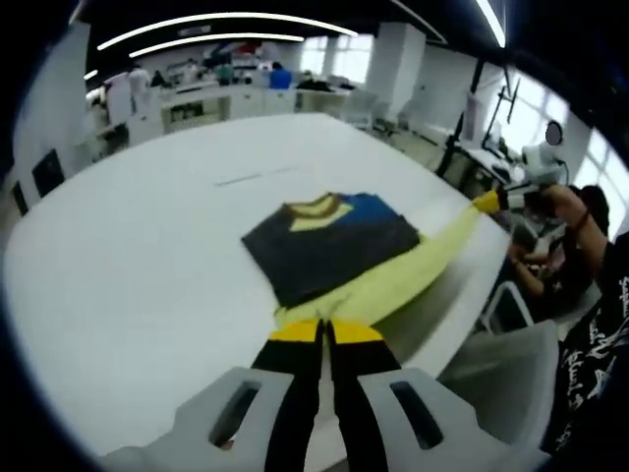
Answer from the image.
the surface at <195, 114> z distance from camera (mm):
3177
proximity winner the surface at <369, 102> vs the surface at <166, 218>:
surface at <166, 218>
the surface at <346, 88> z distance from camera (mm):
3257
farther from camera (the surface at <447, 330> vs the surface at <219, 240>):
surface at <219, 240>
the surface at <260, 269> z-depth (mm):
316
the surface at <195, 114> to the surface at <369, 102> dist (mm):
3418
